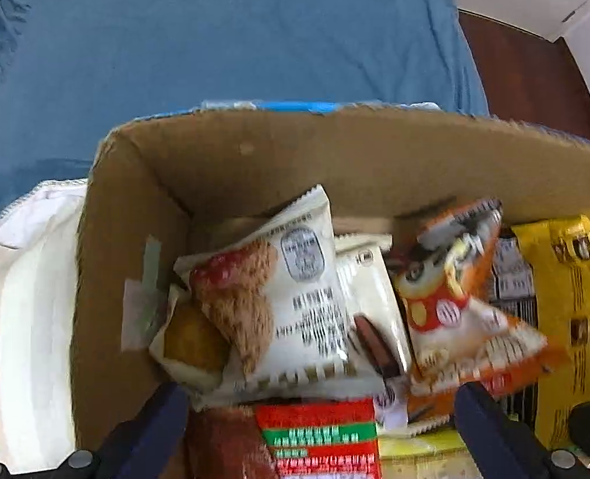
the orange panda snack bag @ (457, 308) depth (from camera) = 14.0 cm
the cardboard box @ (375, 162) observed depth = 14.4 cm
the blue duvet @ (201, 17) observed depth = 61.9 cm
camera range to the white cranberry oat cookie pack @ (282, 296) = 15.1 cm
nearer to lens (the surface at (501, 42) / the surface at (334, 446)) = The surface at (334, 446)
